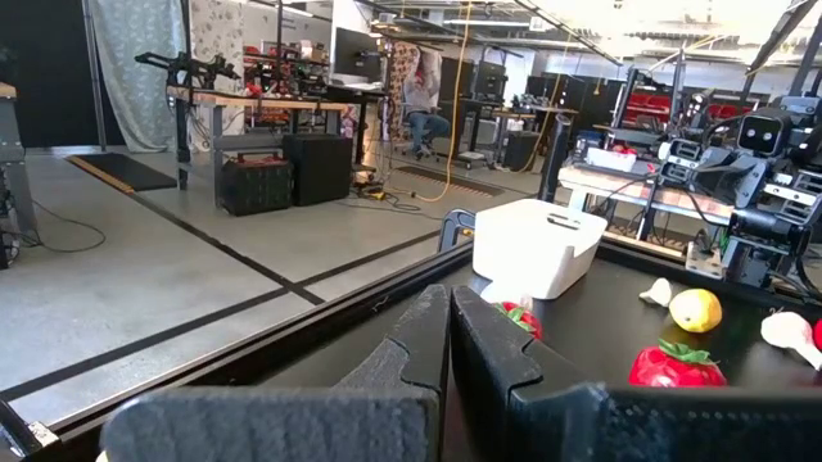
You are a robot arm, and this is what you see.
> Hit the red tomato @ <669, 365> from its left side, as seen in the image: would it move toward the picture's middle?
No
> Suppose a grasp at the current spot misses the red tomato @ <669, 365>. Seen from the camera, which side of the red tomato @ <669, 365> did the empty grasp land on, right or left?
Left
